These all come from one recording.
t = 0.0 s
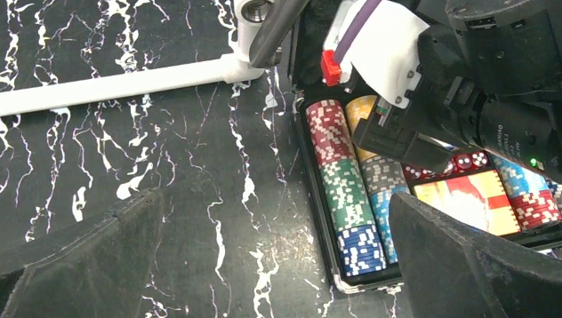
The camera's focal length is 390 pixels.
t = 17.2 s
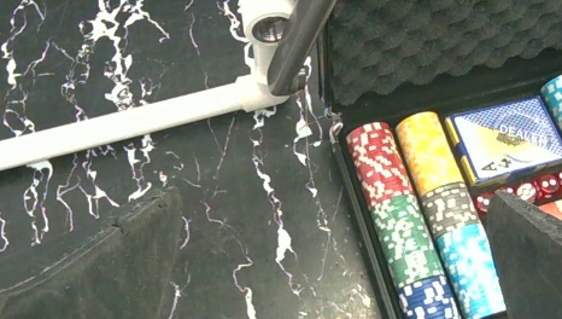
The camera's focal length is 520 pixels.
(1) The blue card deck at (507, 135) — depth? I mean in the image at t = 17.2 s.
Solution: Roughly 432 mm.
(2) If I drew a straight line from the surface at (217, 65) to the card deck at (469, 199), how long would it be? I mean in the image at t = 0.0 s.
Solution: They're about 305 mm apart.
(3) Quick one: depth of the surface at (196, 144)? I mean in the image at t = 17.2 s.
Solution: Depth: 492 mm.
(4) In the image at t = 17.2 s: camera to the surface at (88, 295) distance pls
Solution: The depth is 100 mm.
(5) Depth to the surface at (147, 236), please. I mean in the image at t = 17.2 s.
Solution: 128 mm.
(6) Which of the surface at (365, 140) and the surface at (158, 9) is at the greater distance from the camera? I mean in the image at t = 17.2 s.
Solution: The surface at (158, 9), I'd say.
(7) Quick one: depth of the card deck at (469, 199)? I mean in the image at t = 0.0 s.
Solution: Estimated at 386 mm.
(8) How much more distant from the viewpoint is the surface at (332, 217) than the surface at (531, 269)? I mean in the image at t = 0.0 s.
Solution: The gap is 303 mm.
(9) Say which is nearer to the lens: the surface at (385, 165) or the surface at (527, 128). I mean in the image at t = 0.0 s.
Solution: Looks like the surface at (527, 128).
